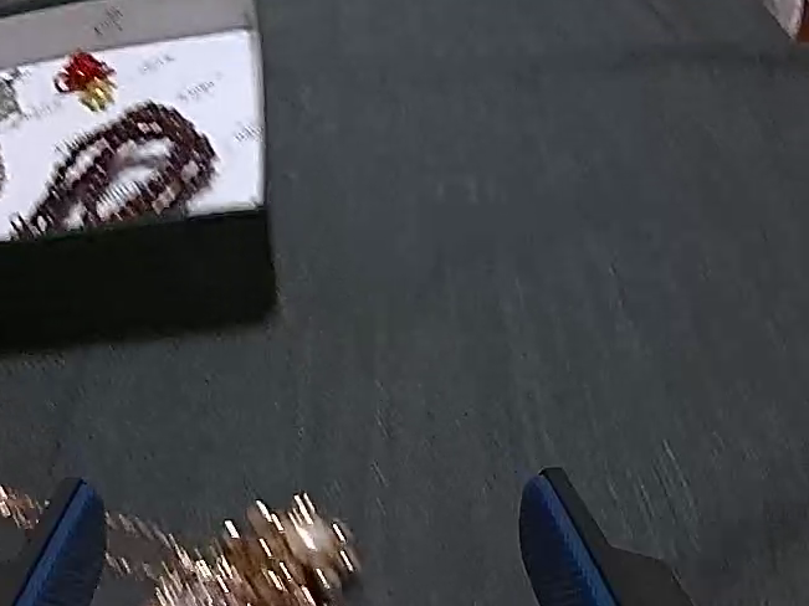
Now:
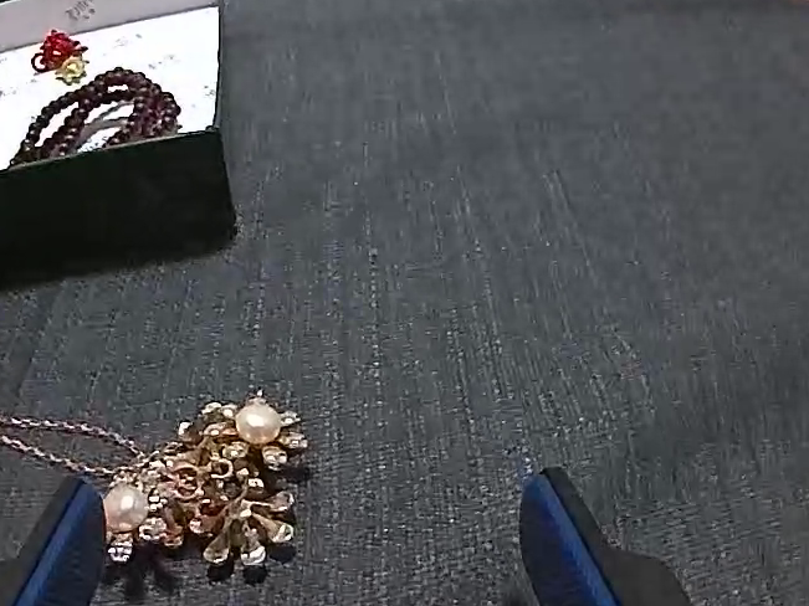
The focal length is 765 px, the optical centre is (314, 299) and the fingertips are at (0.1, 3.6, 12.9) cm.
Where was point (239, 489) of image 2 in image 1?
[290, 605]
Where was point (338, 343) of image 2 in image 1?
[386, 439]
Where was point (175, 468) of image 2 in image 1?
[223, 579]
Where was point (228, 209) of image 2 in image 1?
[269, 276]
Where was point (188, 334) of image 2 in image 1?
[229, 419]
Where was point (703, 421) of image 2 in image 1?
[747, 544]
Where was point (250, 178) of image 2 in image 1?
[290, 239]
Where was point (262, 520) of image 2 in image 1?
out of view
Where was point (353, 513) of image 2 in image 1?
out of view
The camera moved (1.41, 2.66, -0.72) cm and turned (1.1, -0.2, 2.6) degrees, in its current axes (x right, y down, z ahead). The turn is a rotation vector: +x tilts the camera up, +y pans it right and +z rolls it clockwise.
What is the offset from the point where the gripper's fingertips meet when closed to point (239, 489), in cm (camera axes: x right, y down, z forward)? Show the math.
In image 1: (290, 605)
Lens distortion: too large to triangulate
Depth ≈ 15.4 cm
Right of the camera = (x − centre x) × depth ÷ focal length = (239 − 314) × 15.4 ÷ 765 = -1.5 cm
Down from the camera = (y − centre y) × depth ÷ focal length = (489 − 299) × 15.4 ÷ 765 = 3.8 cm
From the fingertips = (right, down, depth) − fingertips = (-1.5, 3.8, 15.4) − (0.1, 3.6, 12.9) = (-1.6, 0.2, 2.5) cm
Between the fingers? no
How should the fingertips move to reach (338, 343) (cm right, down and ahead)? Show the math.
In image 1: (386, 439)
Lens distortion: small
Without the rotation = (386, 439) rotated by (-1.1, 0.2, -2.6) degrees = (396, 451)
Parallax in y = 451 − 343 = 108 px
Pixels from centre = 451 − 299 = 152 px
Depth = (focal length × move down − pixels from centre × move ahead) ÷ parallax = (765 × 2.66 − 152 × (-0.72)) ÷ 108 = (2034.9 − (-109.44)) ÷ 108 = 2144.34 ÷ 108 = 19.9 cm
Right of the camera = (x − centre x) × depth ÷ focal length = (338 − 314) × 19.9 ÷ 765 = 0.6 cm
Down from the camera = (y − centre y) × depth ÷ focal length = (343 − 299) × 19.9 ÷ 765 = 1.1 cm
From the fingertips = (right, down, depth) − fingertips = (0.6, 1.1, 19.9) − (0.1, 3.6, 12.9) = (0.5, -2.5, 7.0) cm
Between the fingers? no
